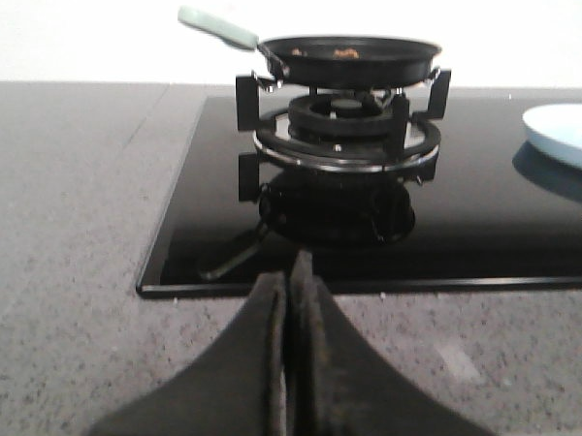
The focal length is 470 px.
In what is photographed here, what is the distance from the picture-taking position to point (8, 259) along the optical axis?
0.274 metres

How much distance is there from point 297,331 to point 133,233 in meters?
0.224

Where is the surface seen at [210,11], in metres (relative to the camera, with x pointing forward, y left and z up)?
(0.650, 0.110, 0.285)

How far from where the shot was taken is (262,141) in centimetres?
42.8

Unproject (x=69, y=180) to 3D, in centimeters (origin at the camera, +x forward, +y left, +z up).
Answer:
(37.5, 17.3, 2.9)

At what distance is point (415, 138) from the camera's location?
1.444 feet

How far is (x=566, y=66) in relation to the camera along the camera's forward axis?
0.725 meters

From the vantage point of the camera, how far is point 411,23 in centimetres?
67.7

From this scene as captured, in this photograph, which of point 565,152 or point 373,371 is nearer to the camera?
point 373,371

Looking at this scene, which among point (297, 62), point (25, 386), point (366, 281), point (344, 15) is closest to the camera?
point (25, 386)

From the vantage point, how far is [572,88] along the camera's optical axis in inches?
29.01

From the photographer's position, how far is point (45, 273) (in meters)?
0.262

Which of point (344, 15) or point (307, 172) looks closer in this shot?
point (307, 172)

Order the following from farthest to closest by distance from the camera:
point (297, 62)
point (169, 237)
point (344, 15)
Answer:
point (344, 15) > point (297, 62) > point (169, 237)

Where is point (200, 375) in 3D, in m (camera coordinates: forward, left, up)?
(0.072, 0.013, -0.023)

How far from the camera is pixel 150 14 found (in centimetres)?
64.5

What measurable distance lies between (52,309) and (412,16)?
62.0 centimetres

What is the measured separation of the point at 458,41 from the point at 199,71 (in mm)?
383

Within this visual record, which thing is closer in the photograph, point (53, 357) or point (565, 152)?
point (53, 357)

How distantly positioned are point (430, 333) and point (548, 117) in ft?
1.218

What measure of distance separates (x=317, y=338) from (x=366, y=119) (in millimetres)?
339

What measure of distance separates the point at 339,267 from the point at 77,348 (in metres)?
0.136

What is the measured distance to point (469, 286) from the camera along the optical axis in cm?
25.8
